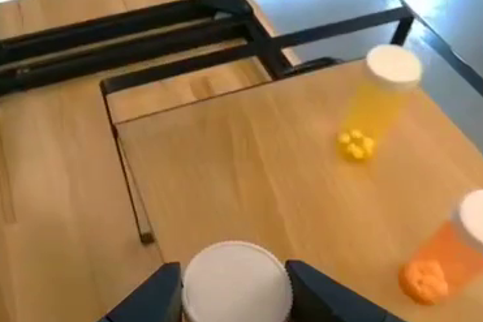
When painting this scene from back to front, would the yellow bottle located at (391, 77) be painted after the pink medicine bottle located at (237, 284)?
no

To have a horizontal scan of the image reach the yellow bottle located at (391, 77) only after the pink medicine bottle located at (237, 284), should it begin at the left or right edge?
left

Suppose the yellow bottle located at (391, 77) is moved to where the pink medicine bottle located at (237, 284) now sits. Which way does it go in the image, left or right?
left

